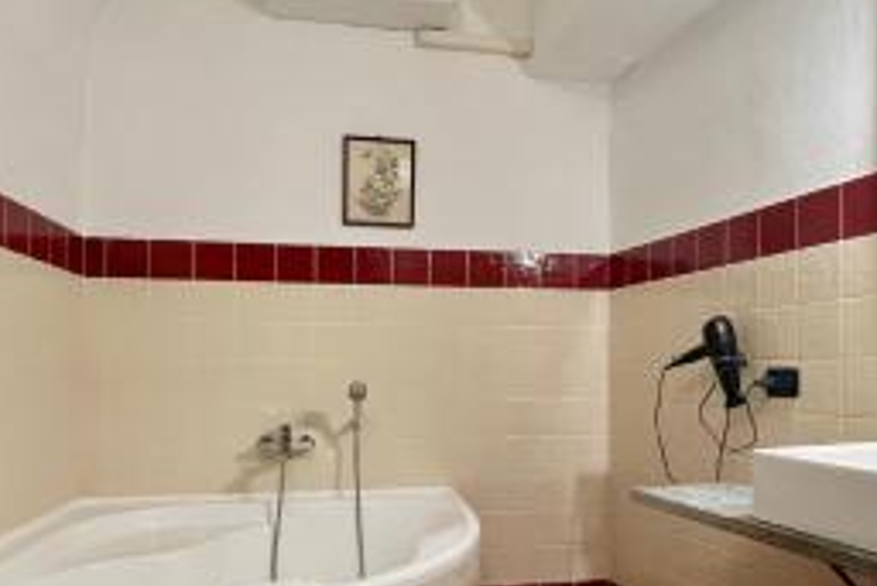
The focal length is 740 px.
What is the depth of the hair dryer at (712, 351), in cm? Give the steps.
Edges: (670, 359), (746, 403)
Real size ≈ 24.6 cm
Size in the image = √((746 - 670)² + (403 - 359)²) = 88 px
Distance = focal length · real size / size in the image = 740 · 24.6 / 88 = 206.9 cm
